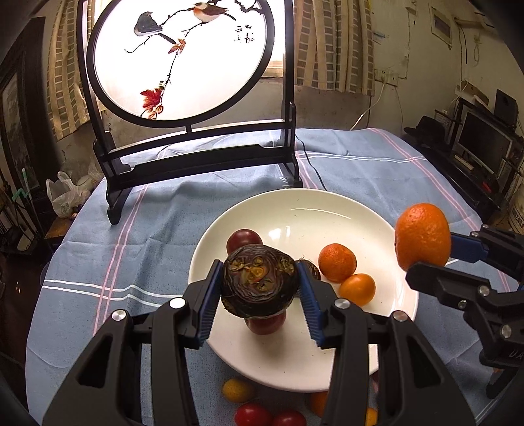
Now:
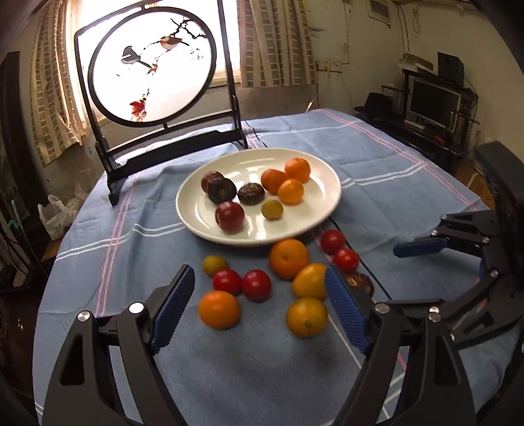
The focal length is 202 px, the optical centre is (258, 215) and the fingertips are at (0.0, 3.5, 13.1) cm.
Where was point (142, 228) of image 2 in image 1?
[141, 291]
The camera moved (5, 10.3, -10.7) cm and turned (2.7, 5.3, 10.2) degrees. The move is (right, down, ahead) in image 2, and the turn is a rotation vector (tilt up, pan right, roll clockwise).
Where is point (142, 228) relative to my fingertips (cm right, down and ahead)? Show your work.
Match in image 1: (141, 291)
Lens distortion: too large to triangulate
Estimated depth ≈ 28.8 cm
Right of the camera ≈ -19.0 cm
Down from the camera ≈ 2.1 cm
Offset = (right, down, depth) - fingertips = (-19.0, 2.1, 28.8) - (0.0, 3.5, 13.1) = (-19.0, -1.4, 15.7) cm
If I closed now, would that point be between the fingertips? no
